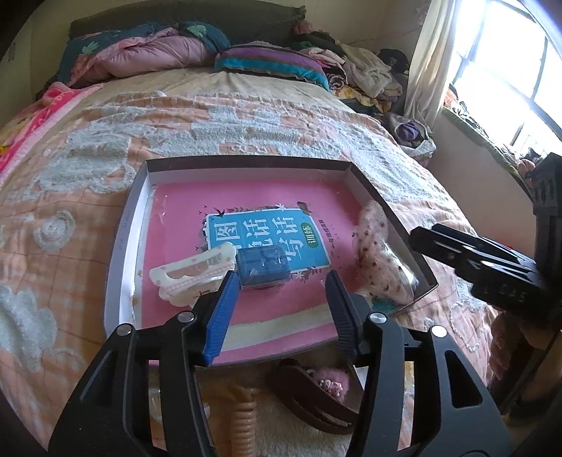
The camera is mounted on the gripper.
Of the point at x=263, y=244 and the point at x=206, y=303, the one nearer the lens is the point at x=206, y=303.
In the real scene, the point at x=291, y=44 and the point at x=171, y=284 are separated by 199 centimeters, point to point.
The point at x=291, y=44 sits 136 centimeters from the camera.
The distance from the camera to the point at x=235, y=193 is 26 centimeters.
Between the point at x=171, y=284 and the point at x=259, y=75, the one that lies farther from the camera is the point at x=259, y=75.
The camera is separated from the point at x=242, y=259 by 18 centimeters.
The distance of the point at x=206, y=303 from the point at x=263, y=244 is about 13 centimeters.
